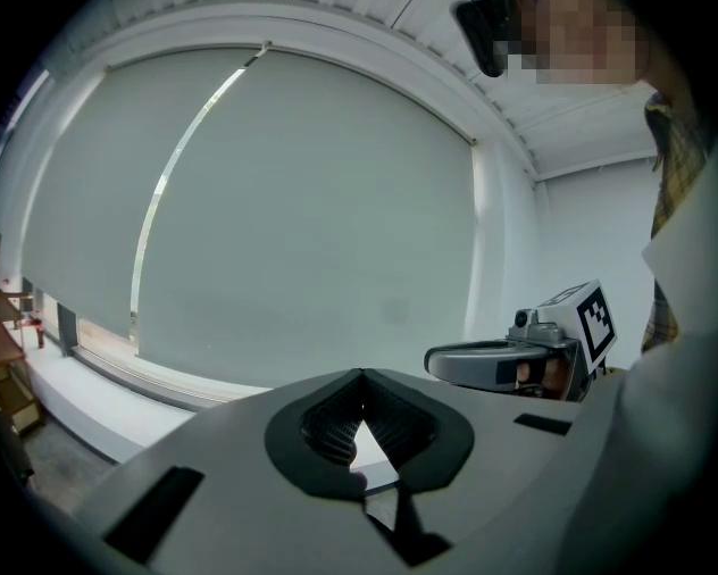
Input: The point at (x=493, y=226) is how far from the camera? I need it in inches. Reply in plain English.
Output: From the lens, the point at (x=493, y=226) is about 37.0 inches away.
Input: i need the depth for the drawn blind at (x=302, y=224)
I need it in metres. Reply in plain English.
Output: Looking through the camera, the drawn blind at (x=302, y=224) is about 0.624 metres away.
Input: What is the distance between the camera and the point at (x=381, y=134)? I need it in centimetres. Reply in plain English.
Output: The point at (x=381, y=134) is at a depth of 73.6 centimetres.
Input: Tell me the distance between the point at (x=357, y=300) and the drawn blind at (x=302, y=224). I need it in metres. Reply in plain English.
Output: A straight line from the point at (x=357, y=300) to the drawn blind at (x=302, y=224) would be 0.378 metres long.
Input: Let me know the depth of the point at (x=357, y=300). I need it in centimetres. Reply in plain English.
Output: Along the camera's viewing axis, the point at (x=357, y=300) is 71.6 centimetres out.
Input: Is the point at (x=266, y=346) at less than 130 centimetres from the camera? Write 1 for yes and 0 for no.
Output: 1
